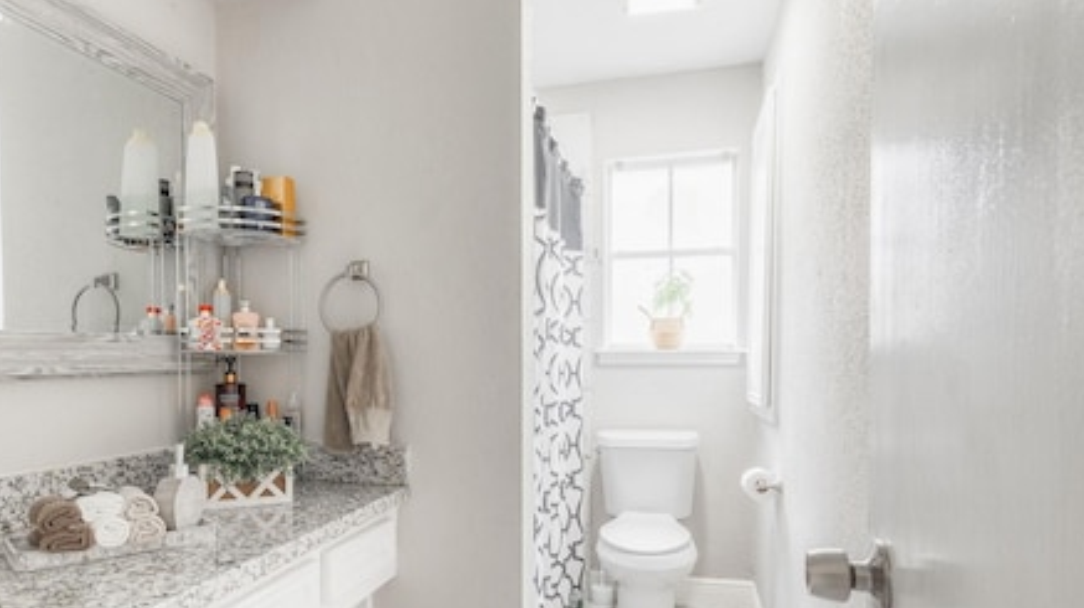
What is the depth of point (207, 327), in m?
1.74
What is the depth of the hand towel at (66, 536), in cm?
115.7
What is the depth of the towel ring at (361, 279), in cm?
186.2
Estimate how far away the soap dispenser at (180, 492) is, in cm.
136.4
